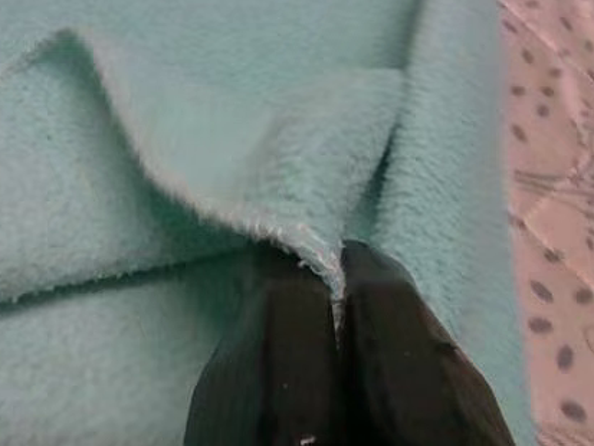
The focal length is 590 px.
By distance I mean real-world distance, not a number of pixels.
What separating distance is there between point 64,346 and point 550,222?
16.3 centimetres

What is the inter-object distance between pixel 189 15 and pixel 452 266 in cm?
12.1

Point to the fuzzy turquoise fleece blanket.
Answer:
[35,226]

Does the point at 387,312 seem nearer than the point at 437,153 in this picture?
Yes

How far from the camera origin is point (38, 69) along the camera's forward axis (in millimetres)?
156

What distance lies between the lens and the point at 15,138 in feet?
0.463

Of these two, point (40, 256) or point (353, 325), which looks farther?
point (40, 256)

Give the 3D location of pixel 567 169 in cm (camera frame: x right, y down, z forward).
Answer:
(10.2, -2.0, 22.2)

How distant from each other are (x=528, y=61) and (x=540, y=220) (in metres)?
0.085

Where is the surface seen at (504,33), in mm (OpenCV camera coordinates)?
(90, -82, 255)

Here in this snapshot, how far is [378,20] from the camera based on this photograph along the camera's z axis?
222 millimetres

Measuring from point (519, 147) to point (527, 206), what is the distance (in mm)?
27

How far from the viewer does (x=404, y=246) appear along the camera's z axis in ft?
0.361

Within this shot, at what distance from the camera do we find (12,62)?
6.03 inches

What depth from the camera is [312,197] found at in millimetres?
94

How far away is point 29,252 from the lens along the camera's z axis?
0.382 ft

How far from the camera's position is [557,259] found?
19.5cm

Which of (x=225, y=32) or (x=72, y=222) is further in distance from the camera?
(x=225, y=32)
